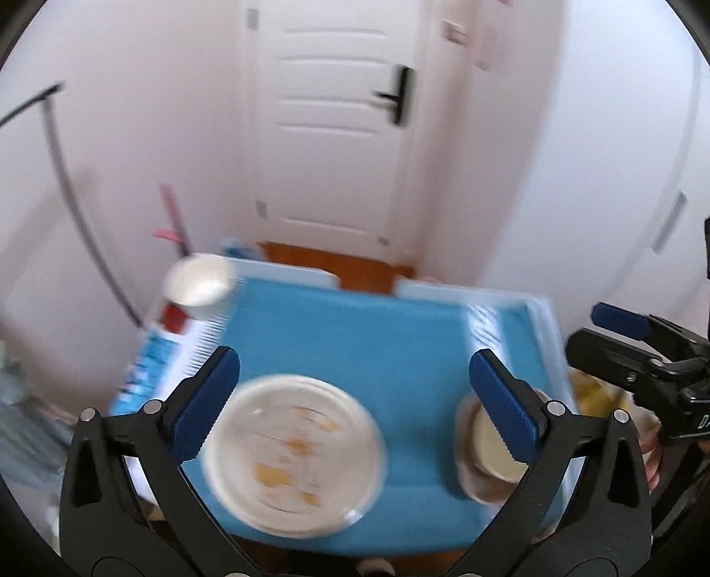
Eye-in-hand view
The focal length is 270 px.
Prompt: How far away does the point at (152,231) sit from the point where this was shot?
A) 117.8 cm B) 71.1 cm
Response: B) 71.1 cm

Prompt: Compared with the point at (221,112), is the point at (300,156) closer to the camera?
A) No B) Yes
Response: A) No

Prompt: which of the point at (389,128) and the point at (465,189) does the camera see from farther away
A) the point at (389,128) B) the point at (465,189)
Response: A) the point at (389,128)

Prompt: Tell me how far it is between the point at (371,112) and the point at (152,231).
A) 98.1 cm B) 209.1 cm
Response: A) 98.1 cm

Prompt: How far is the point at (371,112) from where the picture was taken?
A) 101.8 cm B) 56.5 cm C) 17.4 cm D) 31.4 cm
Response: A) 101.8 cm

Prompt: Estimate the camera's range to the point at (208,229).
A) 48.9 cm B) 233.5 cm C) 106.9 cm
Response: C) 106.9 cm

